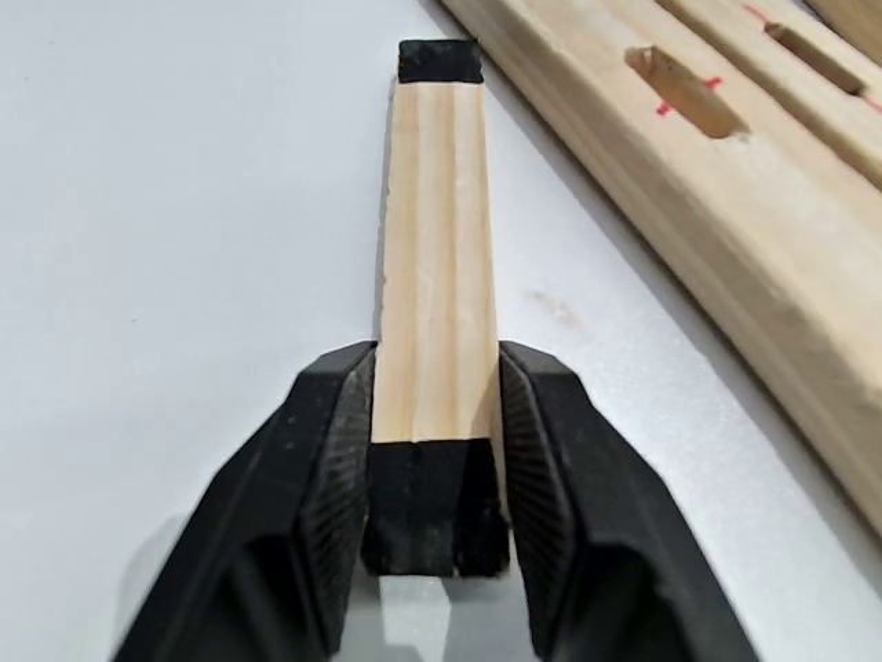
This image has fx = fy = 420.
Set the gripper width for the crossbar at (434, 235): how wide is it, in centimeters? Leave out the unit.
2.8
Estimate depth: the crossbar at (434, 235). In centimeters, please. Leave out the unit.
11.1
